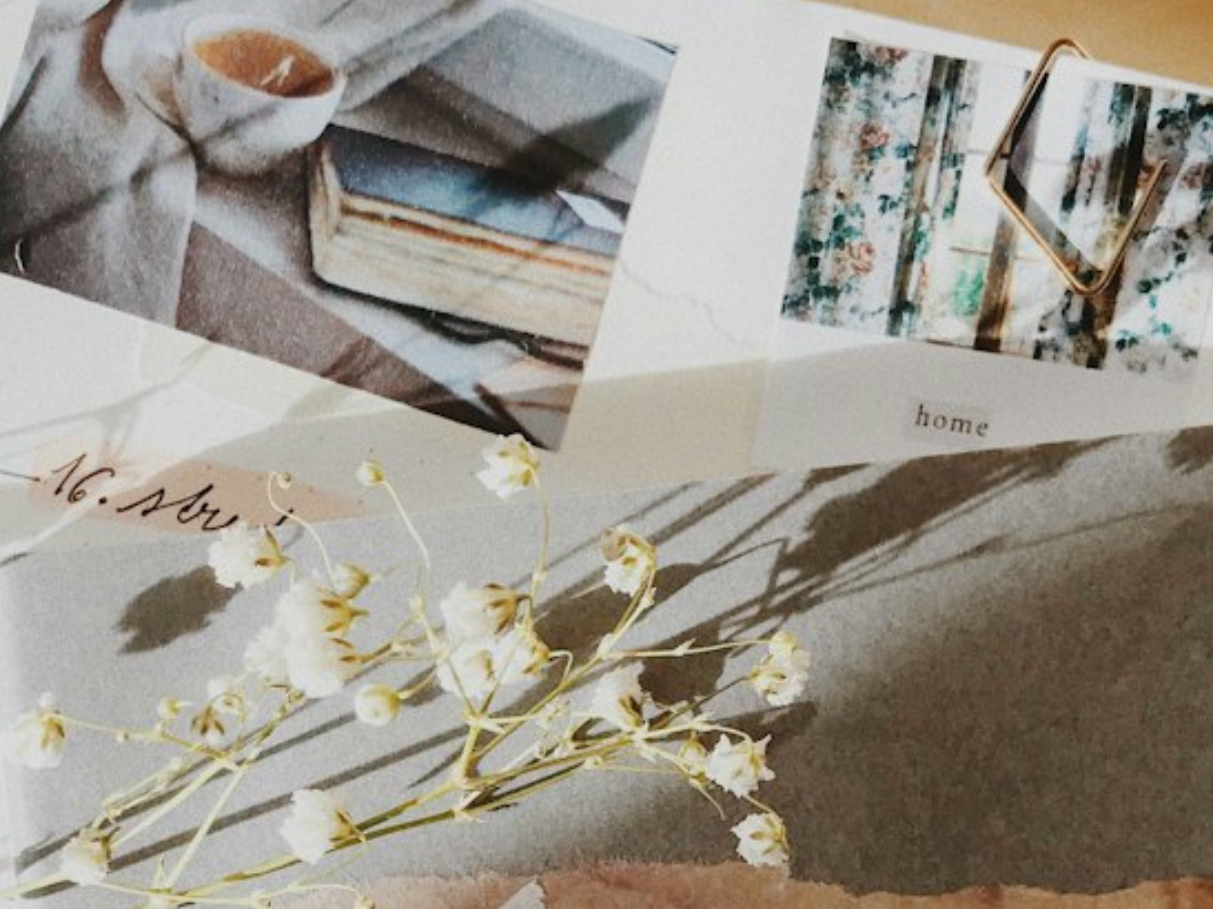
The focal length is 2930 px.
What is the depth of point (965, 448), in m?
0.254
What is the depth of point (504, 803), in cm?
24.6
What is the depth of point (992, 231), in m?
0.256
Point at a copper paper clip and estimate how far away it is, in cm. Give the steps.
Pixel: (1021, 200)
Edges: (1036, 58), (1105, 298)
Size in the image = √((1105 - 1036)² + (298 - 58)²) = 250 px
True size ≈ 2.2 cm
Distance from the camera = focal length × true size / size in the image = 2930 × 2.2 / 250 = 25.8 cm
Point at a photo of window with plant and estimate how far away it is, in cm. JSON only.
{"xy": [967, 249], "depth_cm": 25.6}
